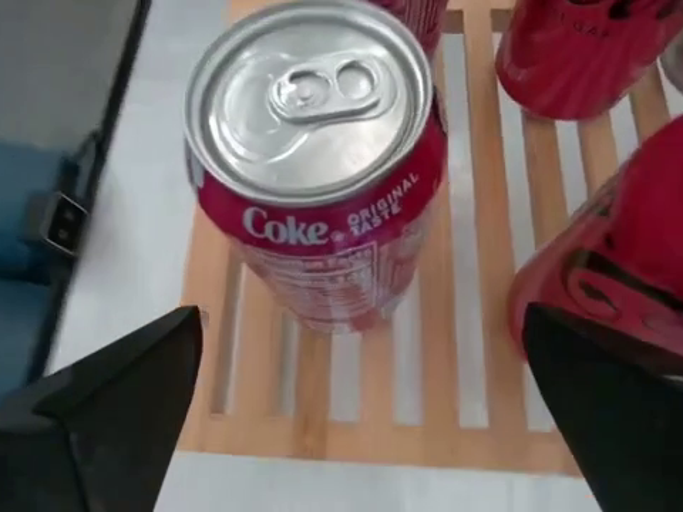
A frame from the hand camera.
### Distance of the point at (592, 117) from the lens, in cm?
Close to 22.7 cm.

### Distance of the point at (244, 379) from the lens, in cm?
Close to 19.8 cm.

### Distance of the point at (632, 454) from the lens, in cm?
Close to 7.9 cm.

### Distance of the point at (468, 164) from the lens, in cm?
Close to 23.1 cm.

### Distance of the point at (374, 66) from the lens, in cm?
Close to 9.5 cm.

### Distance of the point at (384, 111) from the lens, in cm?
Close to 9.3 cm.

